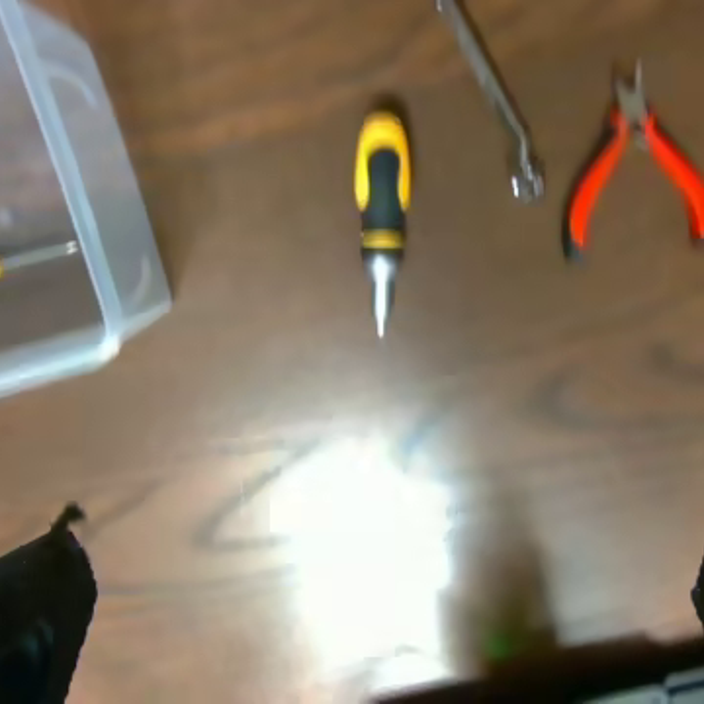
[request] Sweeping the yellow-handled screwdriver near <380, 186> farther from the wrench near <503, 100>: fingers go on which side of the yellow-handled screwdriver near <380, 186>, left or right, in the camera view?
[1] left [2] right
[reply] 2
[request] From the camera's view, to catch the yellow-handled screwdriver near <380, 186> before it topples sideways into the wrench near <503, 100>, put the support on its left or right side?
[1] right [2] left
[reply] 1
